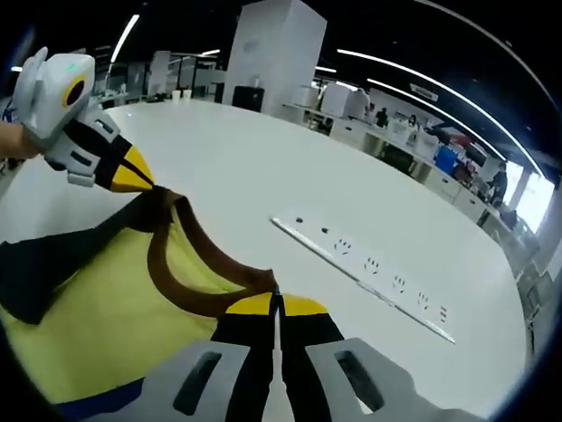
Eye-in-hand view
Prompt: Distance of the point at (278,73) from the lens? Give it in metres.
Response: It's about 2.134 m away.

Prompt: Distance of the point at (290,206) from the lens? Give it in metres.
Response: It's about 0.265 m away.

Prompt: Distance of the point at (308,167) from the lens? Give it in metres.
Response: It's about 0.396 m away.

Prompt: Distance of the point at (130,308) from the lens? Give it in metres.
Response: It's about 0.099 m away.

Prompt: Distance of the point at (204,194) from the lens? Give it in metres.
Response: It's about 0.245 m away.

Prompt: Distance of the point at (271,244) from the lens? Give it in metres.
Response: It's about 0.199 m away.

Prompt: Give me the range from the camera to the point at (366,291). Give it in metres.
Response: Maybe 0.169 m.

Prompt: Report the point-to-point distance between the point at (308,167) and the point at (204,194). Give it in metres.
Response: 0.231 m

